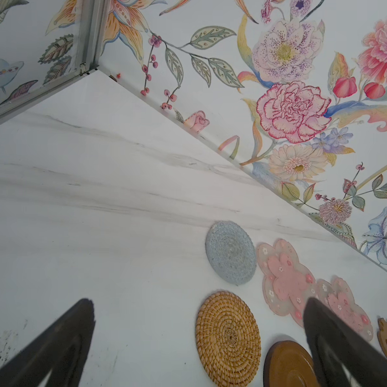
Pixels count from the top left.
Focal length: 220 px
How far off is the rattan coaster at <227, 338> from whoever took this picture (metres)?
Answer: 0.299
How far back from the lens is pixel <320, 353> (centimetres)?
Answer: 8.4
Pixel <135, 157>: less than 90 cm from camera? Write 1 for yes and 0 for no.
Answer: 1
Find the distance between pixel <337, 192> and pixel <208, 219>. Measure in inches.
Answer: 15.8
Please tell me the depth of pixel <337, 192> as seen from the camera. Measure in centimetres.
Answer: 57.3
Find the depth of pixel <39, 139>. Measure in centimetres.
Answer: 32.1
